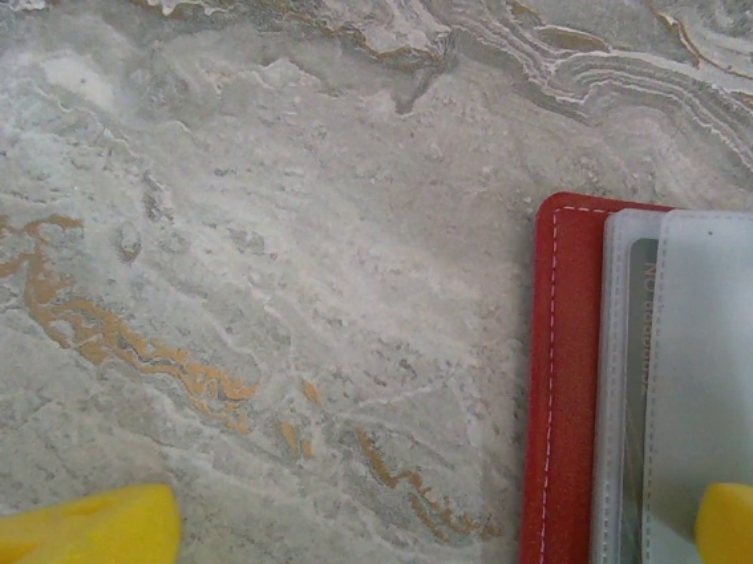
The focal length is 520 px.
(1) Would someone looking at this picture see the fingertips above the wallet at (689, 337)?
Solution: No.
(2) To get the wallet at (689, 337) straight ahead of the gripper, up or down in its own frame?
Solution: Up.
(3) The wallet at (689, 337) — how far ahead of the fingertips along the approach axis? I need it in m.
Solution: About 0.020 metres.
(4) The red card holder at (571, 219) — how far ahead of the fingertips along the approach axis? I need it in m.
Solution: About 0.037 metres.
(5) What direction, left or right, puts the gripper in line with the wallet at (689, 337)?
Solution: Right.
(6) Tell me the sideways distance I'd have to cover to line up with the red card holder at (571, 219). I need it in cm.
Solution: 2.8 centimetres to the right.
